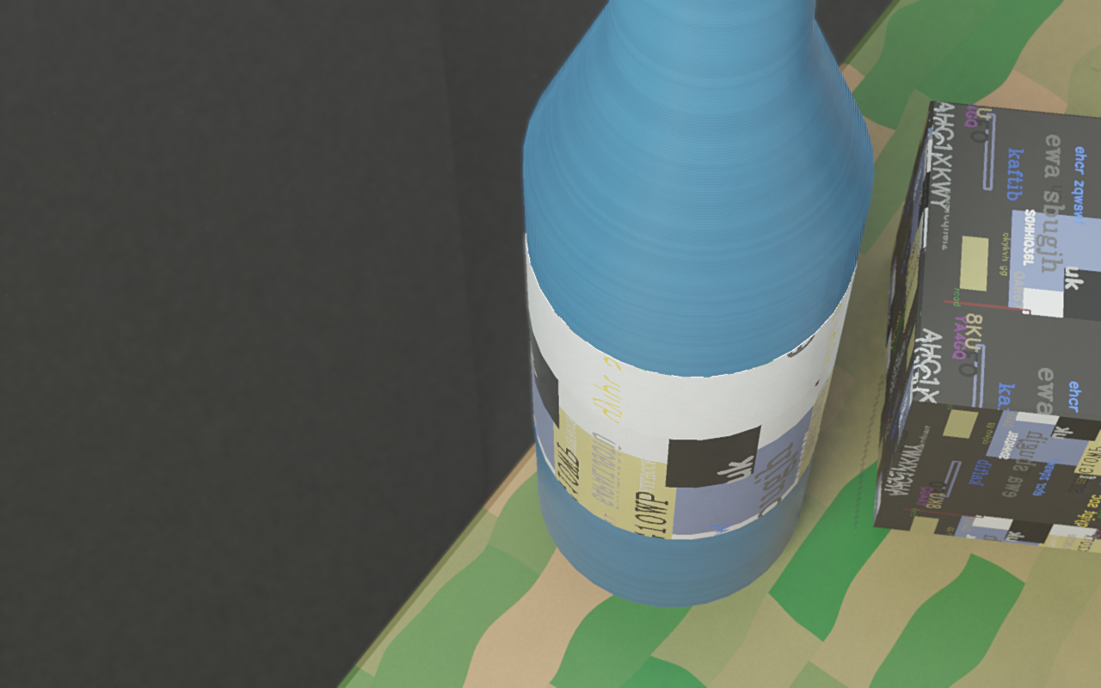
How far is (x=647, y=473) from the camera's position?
0.426 meters

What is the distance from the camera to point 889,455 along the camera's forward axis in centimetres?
47.4

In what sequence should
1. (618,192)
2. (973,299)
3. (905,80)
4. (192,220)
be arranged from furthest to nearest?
(192,220) → (905,80) → (973,299) → (618,192)

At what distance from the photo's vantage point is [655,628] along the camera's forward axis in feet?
1.600

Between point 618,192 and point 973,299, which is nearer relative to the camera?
point 618,192

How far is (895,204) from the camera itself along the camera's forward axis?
53.5 centimetres

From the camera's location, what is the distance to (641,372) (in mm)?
389

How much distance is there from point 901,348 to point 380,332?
24.76 inches

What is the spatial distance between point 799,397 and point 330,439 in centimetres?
71.1

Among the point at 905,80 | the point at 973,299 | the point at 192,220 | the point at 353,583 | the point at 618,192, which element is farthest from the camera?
the point at 353,583

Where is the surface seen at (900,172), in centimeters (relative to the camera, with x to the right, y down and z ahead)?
(8.5, -4.2, 54.0)

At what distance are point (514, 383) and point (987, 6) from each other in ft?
2.882

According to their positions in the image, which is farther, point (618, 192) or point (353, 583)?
point (353, 583)

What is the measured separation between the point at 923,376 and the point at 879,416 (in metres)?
0.071

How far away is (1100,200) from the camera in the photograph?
18.01 inches

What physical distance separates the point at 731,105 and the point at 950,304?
0.126 metres

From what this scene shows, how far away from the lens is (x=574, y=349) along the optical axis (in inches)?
15.64

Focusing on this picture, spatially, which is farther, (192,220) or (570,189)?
(192,220)

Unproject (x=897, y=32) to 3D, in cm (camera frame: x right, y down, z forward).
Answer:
(8.7, -7.8, 55.8)

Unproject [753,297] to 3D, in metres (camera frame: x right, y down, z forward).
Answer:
(0.033, -0.008, 0.365)

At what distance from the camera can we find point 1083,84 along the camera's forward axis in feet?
1.805

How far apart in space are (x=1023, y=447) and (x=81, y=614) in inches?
23.71

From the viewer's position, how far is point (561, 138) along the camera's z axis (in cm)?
36.3
